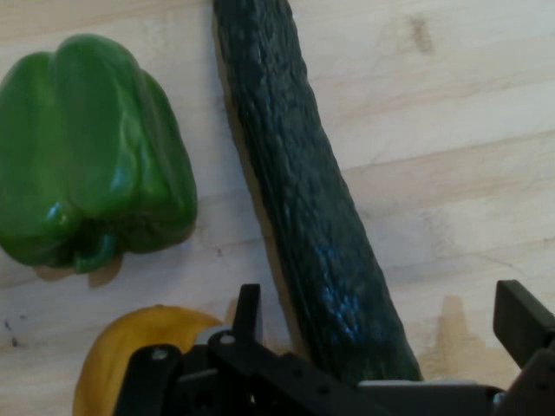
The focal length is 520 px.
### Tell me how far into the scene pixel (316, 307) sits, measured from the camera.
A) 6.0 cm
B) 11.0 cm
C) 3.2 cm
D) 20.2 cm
D

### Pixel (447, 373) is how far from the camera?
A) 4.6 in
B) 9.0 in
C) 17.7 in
B

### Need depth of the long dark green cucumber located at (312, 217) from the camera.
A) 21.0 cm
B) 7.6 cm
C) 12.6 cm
A

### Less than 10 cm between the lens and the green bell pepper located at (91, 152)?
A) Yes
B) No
B

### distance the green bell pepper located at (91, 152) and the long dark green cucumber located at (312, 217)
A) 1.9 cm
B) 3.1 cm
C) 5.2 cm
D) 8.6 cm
D

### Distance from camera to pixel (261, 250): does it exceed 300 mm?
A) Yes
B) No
B

